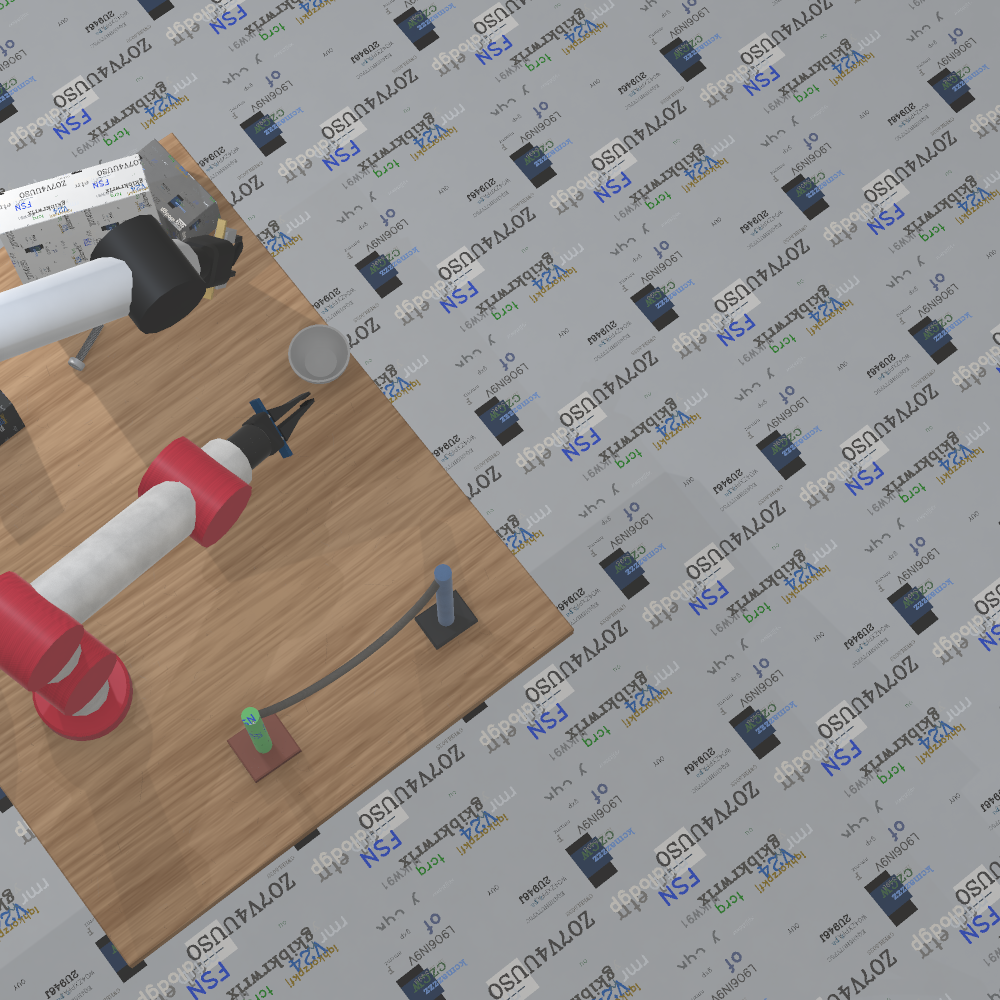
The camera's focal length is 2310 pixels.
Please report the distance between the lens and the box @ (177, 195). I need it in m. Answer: About 3.18 m.
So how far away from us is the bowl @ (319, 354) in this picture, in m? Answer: The depth is 3.19 m.
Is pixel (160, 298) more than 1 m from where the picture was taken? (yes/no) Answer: Yes.
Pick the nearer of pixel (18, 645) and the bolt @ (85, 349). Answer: Going with pixel (18, 645).
